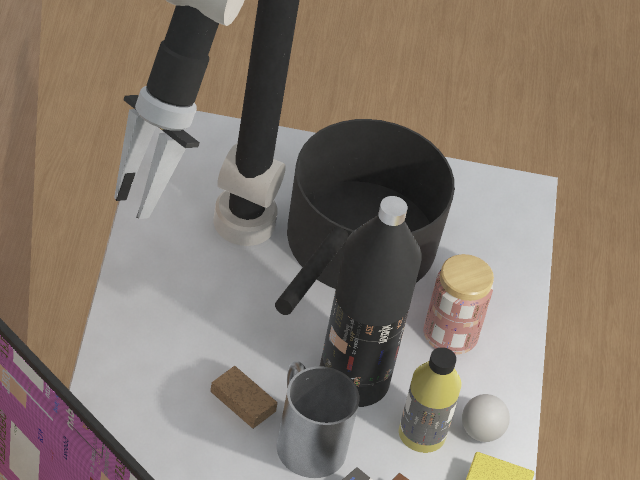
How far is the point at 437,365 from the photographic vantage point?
2.412 metres

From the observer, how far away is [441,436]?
2.495 metres

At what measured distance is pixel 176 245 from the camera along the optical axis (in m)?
2.673

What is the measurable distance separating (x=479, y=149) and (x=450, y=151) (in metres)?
0.056

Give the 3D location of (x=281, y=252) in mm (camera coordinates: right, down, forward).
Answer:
(-49, 16, 2688)

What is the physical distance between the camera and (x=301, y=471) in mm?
2459

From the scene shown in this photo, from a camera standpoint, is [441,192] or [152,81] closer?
[152,81]

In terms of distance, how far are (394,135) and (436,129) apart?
47.94 inches

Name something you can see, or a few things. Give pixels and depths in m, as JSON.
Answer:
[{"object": "mug", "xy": [321, 404], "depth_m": 2.490}, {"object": "box", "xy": [243, 397], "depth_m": 2.504}]

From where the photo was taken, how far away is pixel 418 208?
9.067 feet

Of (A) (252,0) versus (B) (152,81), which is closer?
(B) (152,81)

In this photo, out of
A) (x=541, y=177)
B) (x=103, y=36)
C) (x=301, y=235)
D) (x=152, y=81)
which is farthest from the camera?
(x=103, y=36)

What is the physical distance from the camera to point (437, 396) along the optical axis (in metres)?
2.432

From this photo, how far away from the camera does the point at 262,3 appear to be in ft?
7.908

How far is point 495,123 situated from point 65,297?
0.910m

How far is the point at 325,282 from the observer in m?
2.660

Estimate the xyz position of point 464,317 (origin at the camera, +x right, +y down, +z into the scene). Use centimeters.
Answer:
(17.4, 9.3, 255.3)

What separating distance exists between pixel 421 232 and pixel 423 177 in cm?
15.5
